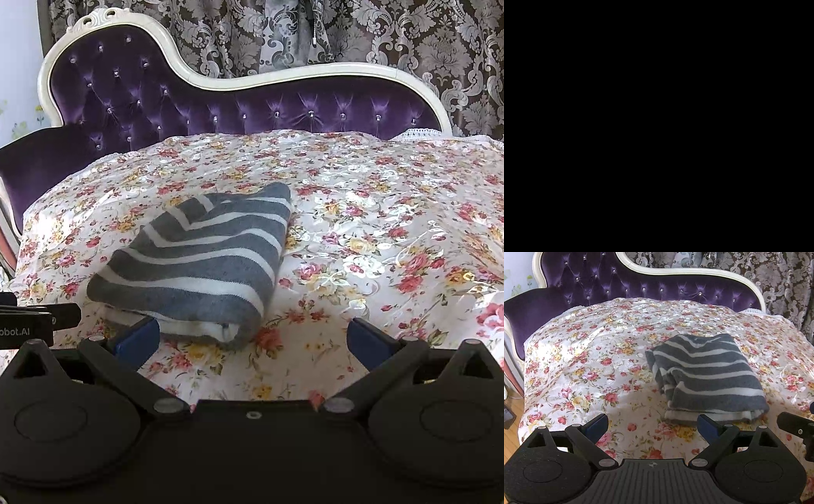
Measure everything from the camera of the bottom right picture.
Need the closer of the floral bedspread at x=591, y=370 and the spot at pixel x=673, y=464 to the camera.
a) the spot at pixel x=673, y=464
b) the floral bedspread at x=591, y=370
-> a
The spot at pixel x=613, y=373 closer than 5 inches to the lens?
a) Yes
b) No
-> b
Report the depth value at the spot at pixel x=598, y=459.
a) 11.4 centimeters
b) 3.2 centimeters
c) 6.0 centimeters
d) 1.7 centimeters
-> c
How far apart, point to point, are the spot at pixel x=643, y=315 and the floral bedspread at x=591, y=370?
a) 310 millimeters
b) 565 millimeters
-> a
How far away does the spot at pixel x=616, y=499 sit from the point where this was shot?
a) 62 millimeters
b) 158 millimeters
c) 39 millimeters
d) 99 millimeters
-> c
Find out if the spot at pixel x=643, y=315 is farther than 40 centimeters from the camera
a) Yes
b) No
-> a
